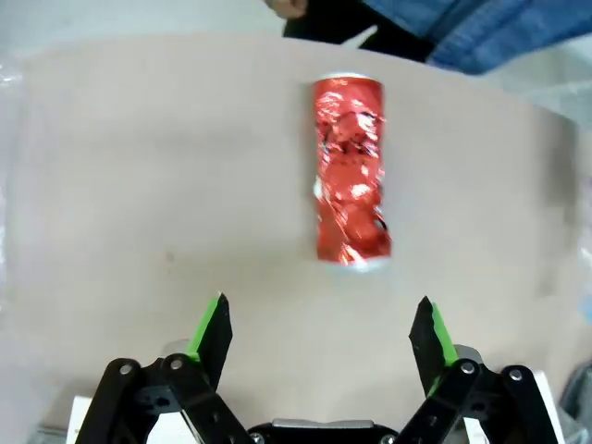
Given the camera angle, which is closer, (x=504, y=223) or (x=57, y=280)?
(x=57, y=280)

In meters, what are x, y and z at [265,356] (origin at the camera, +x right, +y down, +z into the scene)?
(-0.030, 0.092, 0.250)

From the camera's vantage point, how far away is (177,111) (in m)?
0.221

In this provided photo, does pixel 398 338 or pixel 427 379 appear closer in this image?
pixel 427 379

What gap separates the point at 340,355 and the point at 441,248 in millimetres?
127

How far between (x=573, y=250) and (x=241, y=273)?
39.5 cm

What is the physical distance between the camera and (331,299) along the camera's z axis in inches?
10.15

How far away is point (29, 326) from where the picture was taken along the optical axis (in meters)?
0.206

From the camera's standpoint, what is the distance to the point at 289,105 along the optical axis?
238 millimetres

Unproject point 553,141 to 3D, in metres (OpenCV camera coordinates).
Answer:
(0.296, -0.116, 0.304)

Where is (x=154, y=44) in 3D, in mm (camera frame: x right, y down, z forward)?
(-115, -151, 211)

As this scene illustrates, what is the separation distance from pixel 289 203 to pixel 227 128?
0.238 feet

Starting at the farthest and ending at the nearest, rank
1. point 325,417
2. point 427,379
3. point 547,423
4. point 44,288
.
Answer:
point 325,417 > point 44,288 > point 427,379 > point 547,423

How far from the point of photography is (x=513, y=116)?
0.287 m

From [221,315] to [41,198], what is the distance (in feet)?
0.618

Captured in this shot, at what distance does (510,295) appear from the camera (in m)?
0.301

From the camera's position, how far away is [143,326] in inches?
8.99

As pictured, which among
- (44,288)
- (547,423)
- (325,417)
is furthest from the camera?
(325,417)

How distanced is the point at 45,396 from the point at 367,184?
32.8 cm

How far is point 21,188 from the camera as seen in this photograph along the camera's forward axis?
19.7 centimetres

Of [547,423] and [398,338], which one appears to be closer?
[547,423]

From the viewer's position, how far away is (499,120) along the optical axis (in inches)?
11.12

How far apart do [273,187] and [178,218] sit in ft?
0.240
